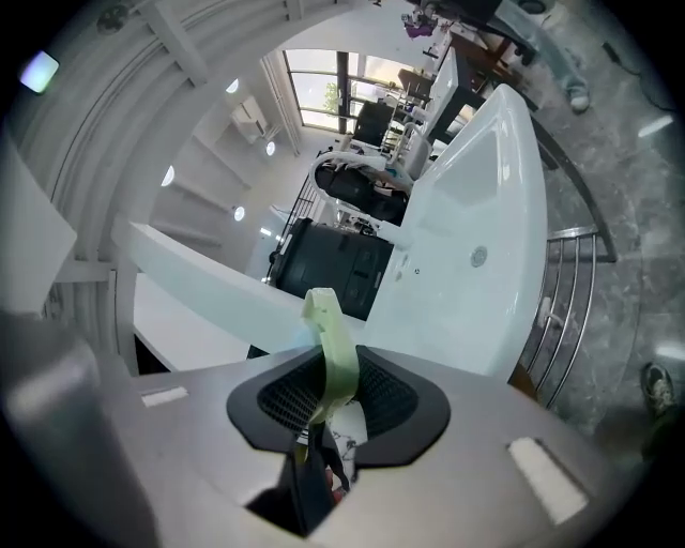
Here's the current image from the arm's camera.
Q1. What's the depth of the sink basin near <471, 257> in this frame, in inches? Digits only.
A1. 15.4

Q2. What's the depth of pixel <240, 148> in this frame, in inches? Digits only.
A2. 159.5

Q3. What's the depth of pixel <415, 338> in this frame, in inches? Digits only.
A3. 16.6

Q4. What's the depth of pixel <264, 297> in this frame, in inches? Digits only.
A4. 23.5

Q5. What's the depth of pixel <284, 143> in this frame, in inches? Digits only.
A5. 197.1

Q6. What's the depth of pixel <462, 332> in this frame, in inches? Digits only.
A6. 13.4

